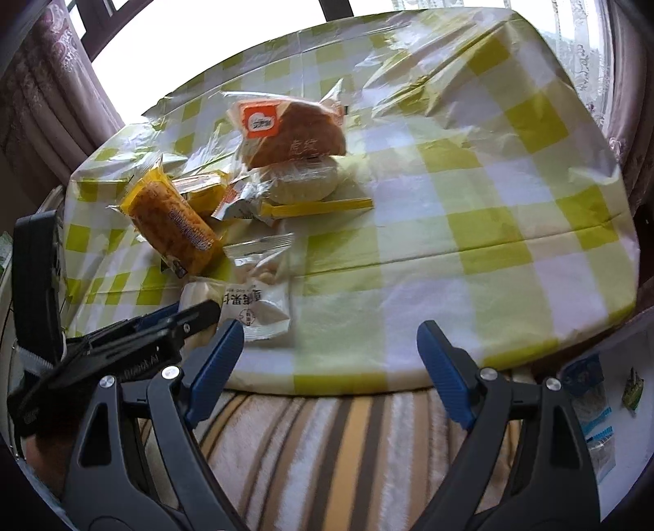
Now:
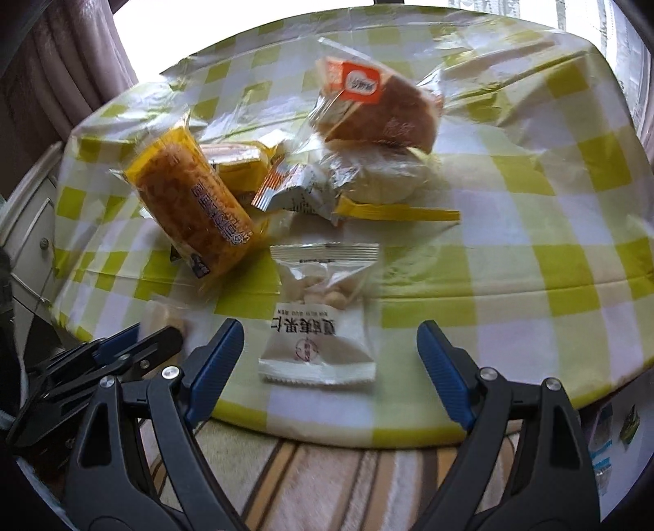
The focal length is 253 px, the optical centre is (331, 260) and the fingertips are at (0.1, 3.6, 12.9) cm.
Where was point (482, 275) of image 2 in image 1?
[390, 247]
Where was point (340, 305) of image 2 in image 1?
[270, 281]
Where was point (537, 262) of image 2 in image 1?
[450, 229]
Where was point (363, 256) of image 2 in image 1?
[283, 243]
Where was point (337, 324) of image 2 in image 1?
[263, 293]
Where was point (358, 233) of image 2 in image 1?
[289, 228]
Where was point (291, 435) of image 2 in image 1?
[240, 386]
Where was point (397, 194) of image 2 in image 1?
[311, 194]
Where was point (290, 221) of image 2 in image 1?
[247, 227]
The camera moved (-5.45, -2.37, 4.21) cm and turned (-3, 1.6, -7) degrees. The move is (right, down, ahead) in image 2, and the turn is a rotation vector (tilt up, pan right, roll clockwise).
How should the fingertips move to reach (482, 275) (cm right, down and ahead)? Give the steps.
Same point in image 1: (390, 247)
Lens distortion: too large to triangulate
Depth ≈ 13.7 cm
Right of the camera ≈ 9.4 cm
Down from the camera ≈ 0.9 cm
From the fingertips = (right, down, depth) - fingertips = (9.4, 0.9, 13.7) - (0.1, 3.6, 12.9) = (9.3, -2.7, 0.8) cm
Would closing now pinch that exact spot? no
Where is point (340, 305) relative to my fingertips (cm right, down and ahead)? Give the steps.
Same point in image 1: (270, 281)
Lens distortion: small
Corrected for the turn = (270, 281) rotated by (3, -1.6, 7) degrees = (261, 260)
Parallax in x = 261 - 340 = -79 px
Pixels from centre = 261 - 331 = -70 px
Depth = (focal length · move right - pixels from centre · move ahead) / parallax = (253 · (-5.45) - (-70) · 4.21) / (-79) = (-1378.85 - (-294.7)) / (-79) = -1084.15 / (-79) = 13.7 cm
Right of the camera = (x - centre x) · depth / focal length = (340 - 331) · 13.7 / 253 = 0.5 cm
Down from the camera = (y - centre y) · depth / focal length = (305 - 260) · 13.7 / 253 = 2.4 cm
From the fingertips = (right, down, depth) - fingertips = (0.5, 2.4, 13.7) - (0.1, 3.6, 12.9) = (0.4, -1.2, 0.8) cm
Would closing now pinch that exact spot? maybe
